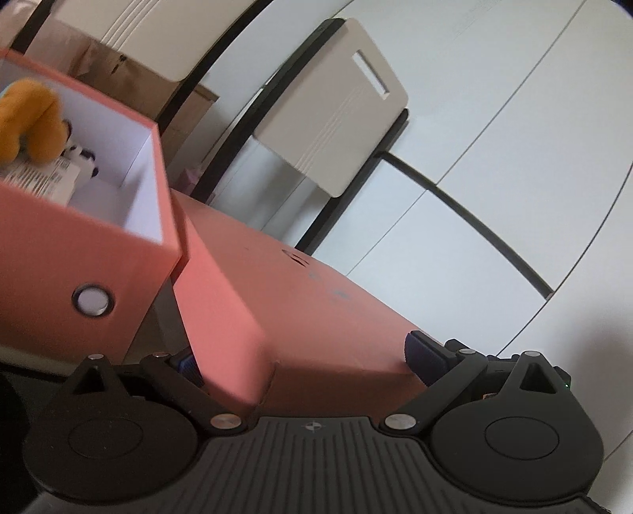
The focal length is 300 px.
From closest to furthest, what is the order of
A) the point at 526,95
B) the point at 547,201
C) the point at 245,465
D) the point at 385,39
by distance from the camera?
1. the point at 245,465
2. the point at 547,201
3. the point at 526,95
4. the point at 385,39

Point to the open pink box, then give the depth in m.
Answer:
[75,260], 0.105 m

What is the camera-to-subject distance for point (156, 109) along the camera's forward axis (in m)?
0.712

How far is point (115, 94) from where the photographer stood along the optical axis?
1.945 ft

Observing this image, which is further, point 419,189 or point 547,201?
point 419,189

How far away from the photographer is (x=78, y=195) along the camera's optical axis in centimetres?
26.5

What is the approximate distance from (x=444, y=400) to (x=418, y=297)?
53.4cm

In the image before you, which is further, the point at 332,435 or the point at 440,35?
the point at 440,35

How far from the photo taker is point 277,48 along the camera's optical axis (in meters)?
1.114

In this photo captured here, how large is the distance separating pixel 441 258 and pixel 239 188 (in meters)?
0.779

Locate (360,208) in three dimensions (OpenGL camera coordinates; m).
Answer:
(0.110, 0.141, -0.709)

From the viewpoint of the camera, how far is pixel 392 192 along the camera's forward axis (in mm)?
667

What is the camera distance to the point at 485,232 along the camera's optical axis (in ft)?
1.713

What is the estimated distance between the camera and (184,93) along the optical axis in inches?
14.81

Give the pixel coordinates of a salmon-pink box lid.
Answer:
(300,312)

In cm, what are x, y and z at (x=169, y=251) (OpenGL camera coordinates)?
(-7.2, 0.7, -13.5)

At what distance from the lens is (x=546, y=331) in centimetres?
40.3

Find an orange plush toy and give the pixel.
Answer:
(28, 118)

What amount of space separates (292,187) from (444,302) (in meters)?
0.566

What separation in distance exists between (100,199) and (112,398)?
34.8cm
